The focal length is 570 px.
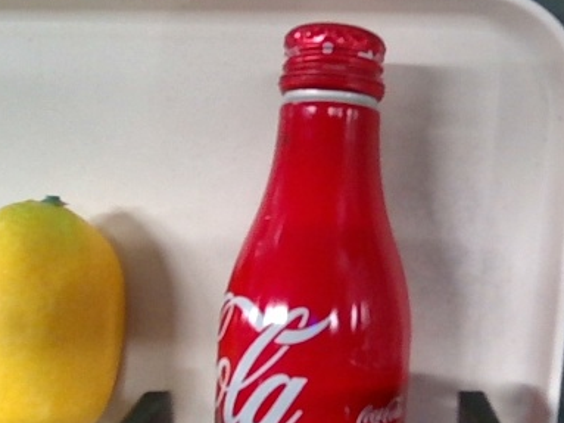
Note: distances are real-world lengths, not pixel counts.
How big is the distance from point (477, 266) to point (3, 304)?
5.60 inches

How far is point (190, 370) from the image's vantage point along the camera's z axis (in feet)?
0.690

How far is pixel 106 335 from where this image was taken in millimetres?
191

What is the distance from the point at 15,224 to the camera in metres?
0.182

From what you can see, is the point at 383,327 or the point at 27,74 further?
the point at 27,74

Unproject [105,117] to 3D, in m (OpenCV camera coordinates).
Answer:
(-0.067, -0.036, 0.226)

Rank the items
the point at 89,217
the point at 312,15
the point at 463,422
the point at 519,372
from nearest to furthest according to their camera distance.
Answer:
the point at 463,422 → the point at 519,372 → the point at 312,15 → the point at 89,217

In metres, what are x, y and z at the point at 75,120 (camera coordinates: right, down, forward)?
(-0.079, -0.036, 0.230)

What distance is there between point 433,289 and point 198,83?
0.112 metres

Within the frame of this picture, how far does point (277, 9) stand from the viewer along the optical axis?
20.2 centimetres

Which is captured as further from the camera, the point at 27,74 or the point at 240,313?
the point at 27,74

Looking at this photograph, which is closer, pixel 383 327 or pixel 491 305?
pixel 383 327

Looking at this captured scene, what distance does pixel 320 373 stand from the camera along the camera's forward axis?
0.139 meters

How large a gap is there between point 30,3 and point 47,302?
0.131m

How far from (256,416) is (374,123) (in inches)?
3.32

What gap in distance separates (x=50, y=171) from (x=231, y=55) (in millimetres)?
87

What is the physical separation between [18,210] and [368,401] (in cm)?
12.4

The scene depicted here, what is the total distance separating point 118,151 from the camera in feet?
0.733

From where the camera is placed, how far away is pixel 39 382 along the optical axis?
17.2cm

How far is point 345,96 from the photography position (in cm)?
15.3

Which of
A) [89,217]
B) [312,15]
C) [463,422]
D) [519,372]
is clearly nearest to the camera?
[463,422]

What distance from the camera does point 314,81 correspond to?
0.506 ft

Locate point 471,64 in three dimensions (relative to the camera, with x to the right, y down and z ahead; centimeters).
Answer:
(6.2, -4.8, 17.8)
